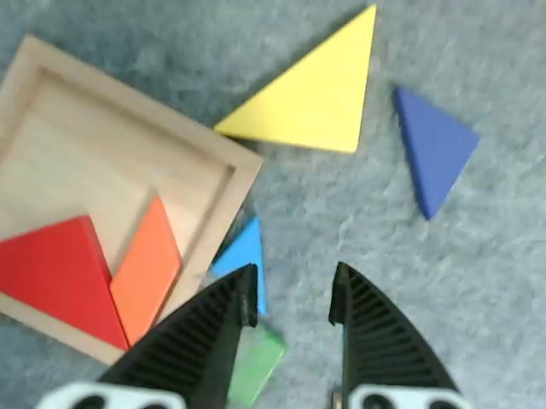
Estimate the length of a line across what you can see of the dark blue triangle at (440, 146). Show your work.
Actual span ≈ 3.4 cm
Endpoints: (406, 154), (477, 138)
Span in pixels = √((477 − 406)² + (154 − 138)²) = 73 px
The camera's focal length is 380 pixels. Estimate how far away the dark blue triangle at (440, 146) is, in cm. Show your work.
Depth = focal length × actual span ÷ span in pixels = 380 × 3.4 ÷ 73 = 17.7 cm
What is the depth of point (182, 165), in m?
0.186
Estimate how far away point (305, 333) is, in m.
0.195
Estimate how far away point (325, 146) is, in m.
0.184
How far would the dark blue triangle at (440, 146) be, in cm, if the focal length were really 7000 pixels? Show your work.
Depth = focal length × actual span ÷ span in pixels = 7000 × 3.4 ÷ 73 = 326.0 cm
